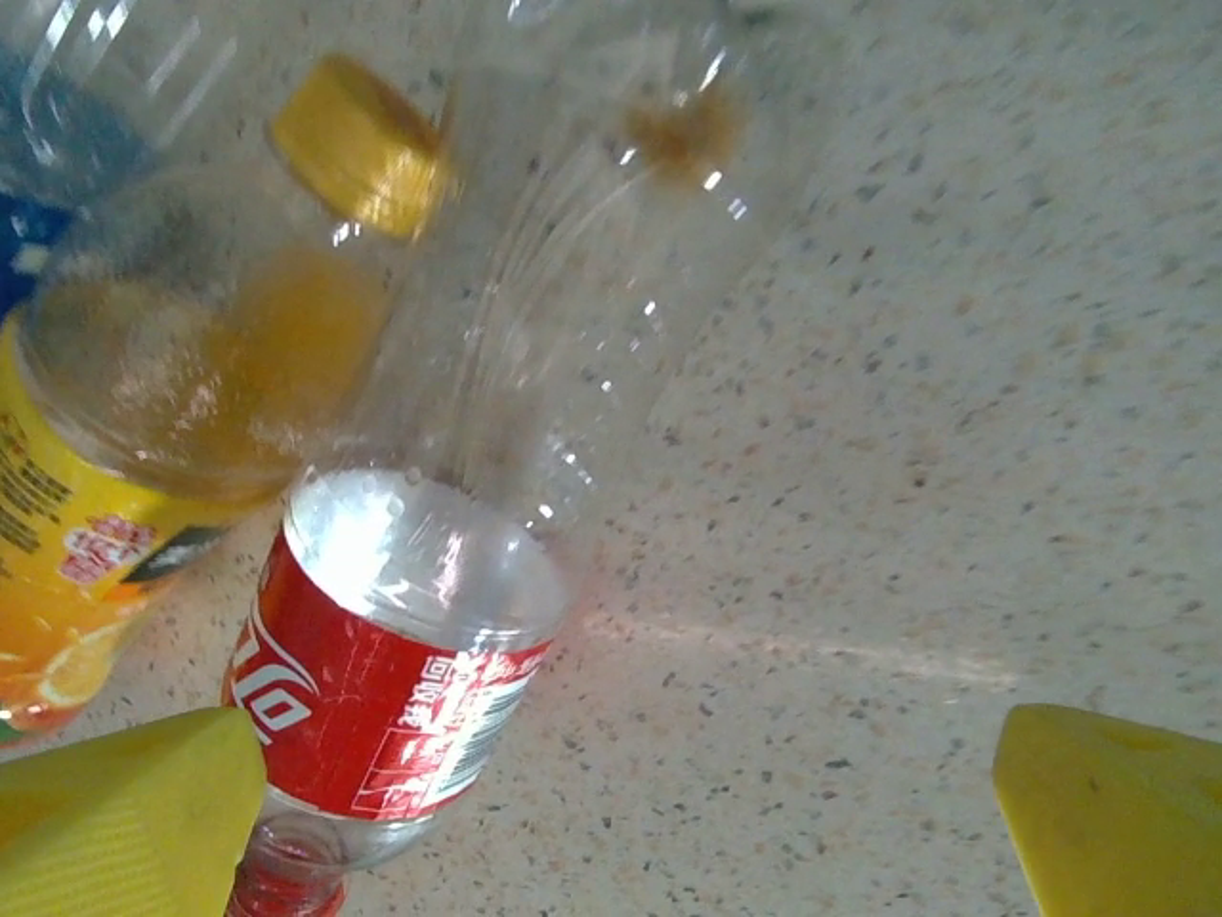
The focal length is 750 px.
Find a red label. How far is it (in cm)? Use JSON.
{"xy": [379, 725], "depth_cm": 13.8}
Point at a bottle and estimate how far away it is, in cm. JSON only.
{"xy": [631, 163], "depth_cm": 11.4}
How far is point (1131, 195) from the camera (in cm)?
13.8
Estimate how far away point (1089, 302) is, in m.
0.144
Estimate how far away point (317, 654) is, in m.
0.135
